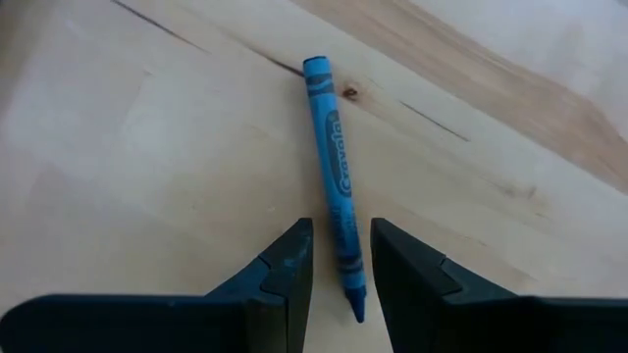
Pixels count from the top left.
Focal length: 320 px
For pointing straight at the blue crayon, is the needed shift up or down in the camera frame? Tell me briefly. Direction: up.
